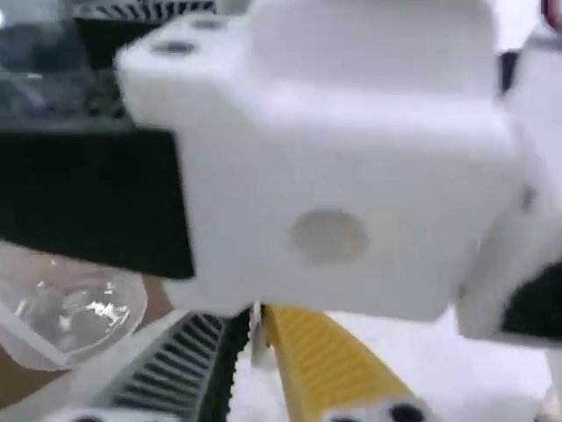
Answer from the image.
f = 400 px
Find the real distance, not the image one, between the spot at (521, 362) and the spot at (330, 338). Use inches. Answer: 6.6 inches
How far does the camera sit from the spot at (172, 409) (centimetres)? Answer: 7.6 centimetres
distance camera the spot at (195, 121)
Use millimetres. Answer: 54 millimetres
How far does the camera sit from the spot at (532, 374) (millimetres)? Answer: 209 millimetres
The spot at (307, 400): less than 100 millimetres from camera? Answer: yes
